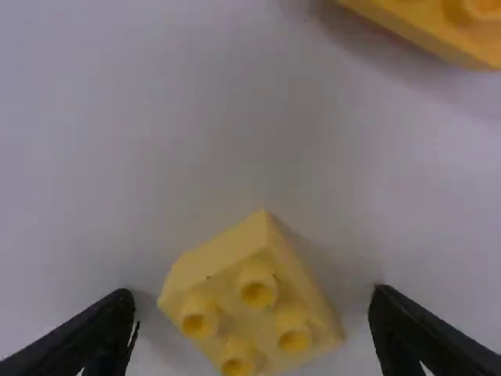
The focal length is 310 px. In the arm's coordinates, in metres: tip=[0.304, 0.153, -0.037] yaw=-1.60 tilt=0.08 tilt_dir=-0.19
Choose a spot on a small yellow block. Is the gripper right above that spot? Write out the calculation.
Small yellow block: at (250, 305)
Where the gripper would land: (253, 304)
Gap right in the image ≈ 0.000 m
Gap up in the image ≈ 0.016 m
Image right, in the arm's axes = (cos(yaw), sin(yaw)) = (cos(-1.60), sin(-1.60)) = (-0.029, -1.000)
Image up, in the arm's axes = (-sin(yaw), cos(yaw)) = (1.000, -0.029)
Move = gap right * image right + gap up * image up = 0.000 * (-0.029, -1.000) + 0.016 * (1.000, -0.029) = (0.016, 0.000) m
Target = tip + move = (0.304, 0.153) + (0.016, 0.000) = (0.320, 0.153) m
Distance to move = sqrt(0.016^2 + 0.000^2) = 0.016 m
Lined up (within 0.02 m)? 0.016 < 0.02, so yes
